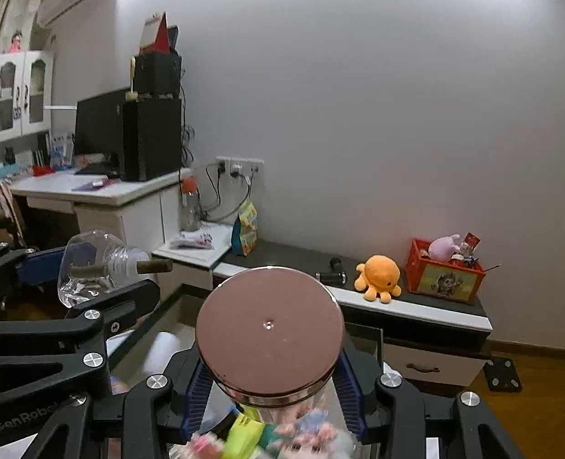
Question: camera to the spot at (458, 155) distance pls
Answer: 1022 mm, roughly.

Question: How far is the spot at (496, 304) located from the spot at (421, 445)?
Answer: Roughly 1625 mm in a straight line.

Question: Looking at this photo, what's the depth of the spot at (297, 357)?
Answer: 71 mm, roughly.

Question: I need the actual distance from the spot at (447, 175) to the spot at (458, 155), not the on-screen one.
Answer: Around 107 mm, point to point.

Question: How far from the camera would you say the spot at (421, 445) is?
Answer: Roughly 45 mm from the viewpoint.

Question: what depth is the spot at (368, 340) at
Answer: 320 mm or so.

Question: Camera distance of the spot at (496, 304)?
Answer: 1160 mm or so.

